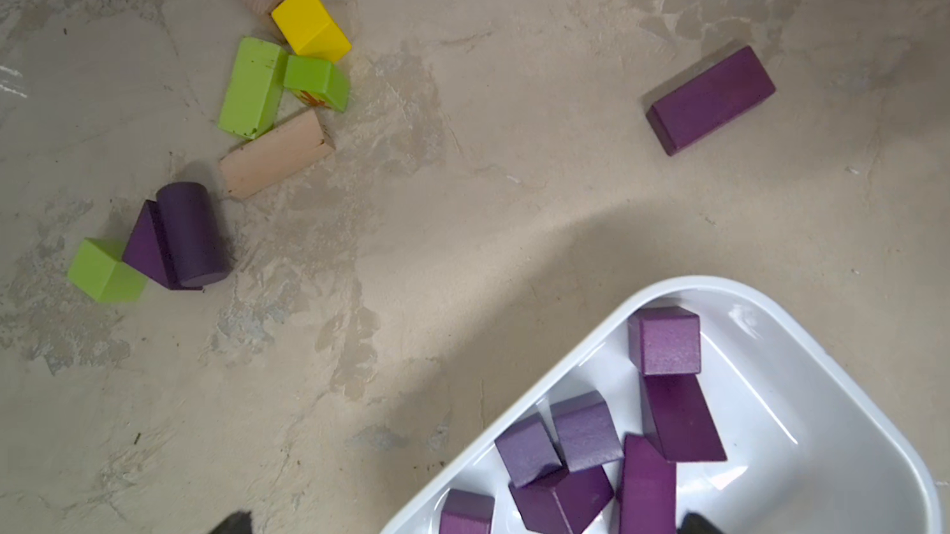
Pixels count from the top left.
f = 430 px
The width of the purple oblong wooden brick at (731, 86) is 3 cm.
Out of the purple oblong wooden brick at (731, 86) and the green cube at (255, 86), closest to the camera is the purple oblong wooden brick.
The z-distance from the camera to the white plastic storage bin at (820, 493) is 23 cm.
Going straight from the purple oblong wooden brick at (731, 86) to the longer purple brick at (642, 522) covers 23 cm.
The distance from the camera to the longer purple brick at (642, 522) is 23 cm.
